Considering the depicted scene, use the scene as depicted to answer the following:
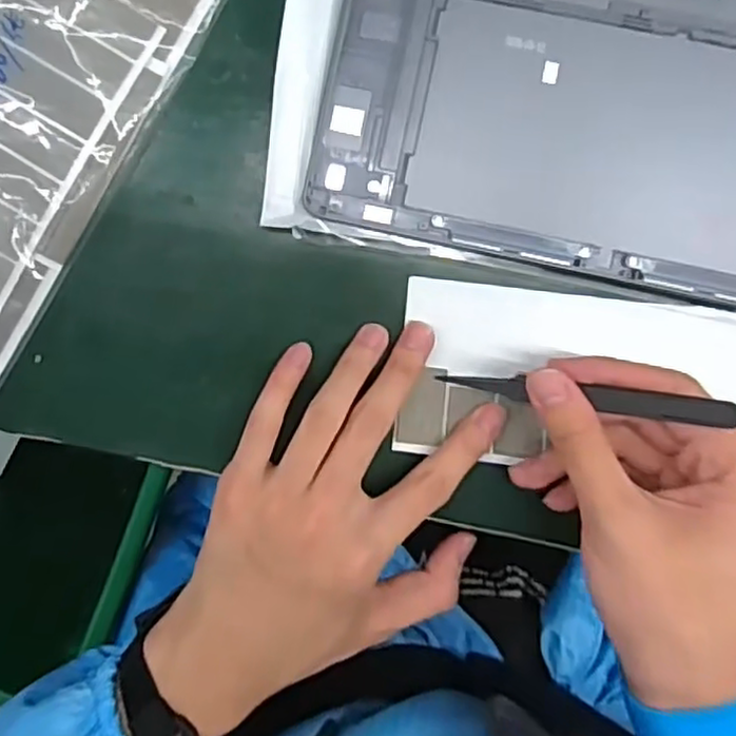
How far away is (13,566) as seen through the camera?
2.095 feet

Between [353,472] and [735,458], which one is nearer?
[735,458]

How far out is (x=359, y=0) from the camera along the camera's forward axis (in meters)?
0.269

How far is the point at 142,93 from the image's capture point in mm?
290

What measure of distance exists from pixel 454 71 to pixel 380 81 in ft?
0.103

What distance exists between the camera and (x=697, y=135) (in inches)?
11.58

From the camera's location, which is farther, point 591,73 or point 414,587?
point 414,587

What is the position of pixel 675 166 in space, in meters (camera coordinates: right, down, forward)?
(0.126, -0.087, 0.296)

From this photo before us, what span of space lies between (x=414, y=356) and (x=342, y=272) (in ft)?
0.163

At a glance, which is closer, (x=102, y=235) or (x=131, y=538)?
(x=102, y=235)

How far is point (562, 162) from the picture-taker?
0.955 feet

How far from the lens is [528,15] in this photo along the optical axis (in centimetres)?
27.7

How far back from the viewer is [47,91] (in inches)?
11.06

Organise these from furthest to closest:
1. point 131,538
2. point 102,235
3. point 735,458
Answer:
1. point 131,538
2. point 102,235
3. point 735,458

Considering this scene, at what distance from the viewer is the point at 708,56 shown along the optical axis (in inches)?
11.29

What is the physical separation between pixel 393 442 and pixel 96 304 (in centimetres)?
15.2

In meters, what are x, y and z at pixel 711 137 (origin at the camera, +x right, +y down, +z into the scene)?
(0.140, -0.098, 0.295)

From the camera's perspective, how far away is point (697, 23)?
283mm

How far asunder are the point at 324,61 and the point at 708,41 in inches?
6.22

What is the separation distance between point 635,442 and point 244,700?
0.200m

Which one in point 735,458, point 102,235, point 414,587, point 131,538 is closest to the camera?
point 735,458

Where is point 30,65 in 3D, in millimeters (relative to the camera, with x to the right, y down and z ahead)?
(-153, -135, 275)

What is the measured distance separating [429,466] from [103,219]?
184mm
